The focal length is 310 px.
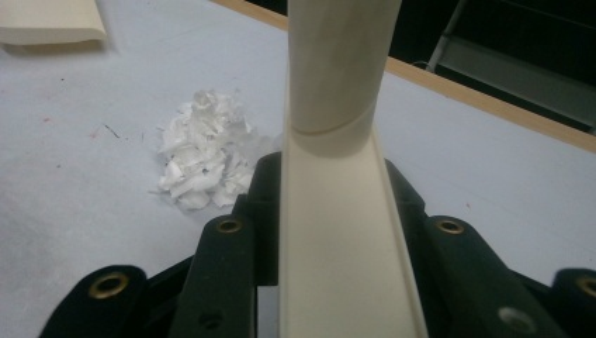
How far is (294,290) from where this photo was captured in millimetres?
65

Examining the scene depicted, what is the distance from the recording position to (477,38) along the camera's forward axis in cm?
137.6

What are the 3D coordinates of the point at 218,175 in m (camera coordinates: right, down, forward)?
(-0.058, 0.005, 0.226)

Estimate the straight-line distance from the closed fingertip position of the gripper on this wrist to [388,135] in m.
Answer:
0.201

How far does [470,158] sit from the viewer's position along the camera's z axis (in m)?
0.286

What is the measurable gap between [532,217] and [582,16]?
1.415 m

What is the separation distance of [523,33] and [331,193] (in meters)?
1.627

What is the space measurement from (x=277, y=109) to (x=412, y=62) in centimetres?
155.0

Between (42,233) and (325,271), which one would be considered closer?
(325,271)

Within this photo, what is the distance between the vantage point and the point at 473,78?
147.3 centimetres

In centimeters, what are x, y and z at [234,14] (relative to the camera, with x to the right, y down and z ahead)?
(-9.5, -23.1, 45.8)

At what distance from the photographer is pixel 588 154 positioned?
12.45 inches

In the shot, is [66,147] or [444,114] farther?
[444,114]

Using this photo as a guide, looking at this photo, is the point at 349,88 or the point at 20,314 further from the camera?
the point at 20,314

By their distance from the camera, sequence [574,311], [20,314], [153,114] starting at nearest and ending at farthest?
[574,311] → [20,314] → [153,114]

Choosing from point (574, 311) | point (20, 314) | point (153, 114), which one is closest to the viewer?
point (574, 311)

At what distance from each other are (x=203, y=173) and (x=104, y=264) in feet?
0.275

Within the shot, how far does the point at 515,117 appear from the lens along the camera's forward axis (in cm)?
39.2

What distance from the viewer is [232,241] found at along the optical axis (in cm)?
6.7

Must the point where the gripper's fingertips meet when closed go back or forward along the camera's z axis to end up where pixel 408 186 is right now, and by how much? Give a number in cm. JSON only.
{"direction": "back", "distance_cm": 2.4}

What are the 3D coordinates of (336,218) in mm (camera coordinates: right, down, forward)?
(10, 13, 77)

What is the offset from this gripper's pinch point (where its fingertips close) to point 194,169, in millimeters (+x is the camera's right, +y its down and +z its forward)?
(-85, -6, 115)

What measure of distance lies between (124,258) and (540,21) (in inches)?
64.61

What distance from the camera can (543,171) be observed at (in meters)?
0.287

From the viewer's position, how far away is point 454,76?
1515 millimetres

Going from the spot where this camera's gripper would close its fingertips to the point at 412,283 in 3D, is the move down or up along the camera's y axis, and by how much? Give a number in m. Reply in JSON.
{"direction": "down", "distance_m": 0.018}

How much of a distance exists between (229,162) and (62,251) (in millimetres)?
116
